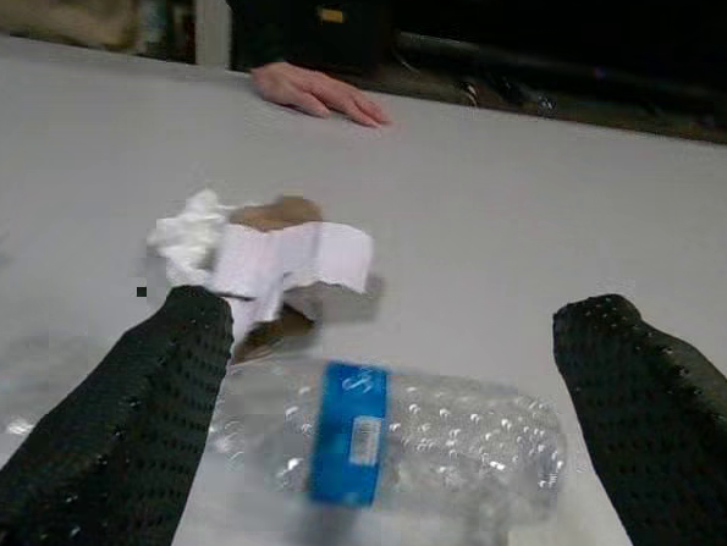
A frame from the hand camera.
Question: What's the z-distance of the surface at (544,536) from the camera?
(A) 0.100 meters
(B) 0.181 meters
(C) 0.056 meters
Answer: B

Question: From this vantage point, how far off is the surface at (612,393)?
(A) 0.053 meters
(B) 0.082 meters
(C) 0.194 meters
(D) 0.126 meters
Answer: B

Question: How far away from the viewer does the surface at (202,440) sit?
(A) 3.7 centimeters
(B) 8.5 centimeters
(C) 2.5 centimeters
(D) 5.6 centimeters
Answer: B

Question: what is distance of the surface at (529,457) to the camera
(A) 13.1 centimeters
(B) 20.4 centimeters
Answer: B

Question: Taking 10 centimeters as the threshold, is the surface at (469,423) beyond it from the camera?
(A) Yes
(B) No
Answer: A

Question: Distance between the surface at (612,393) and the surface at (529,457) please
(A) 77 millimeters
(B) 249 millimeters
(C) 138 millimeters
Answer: C

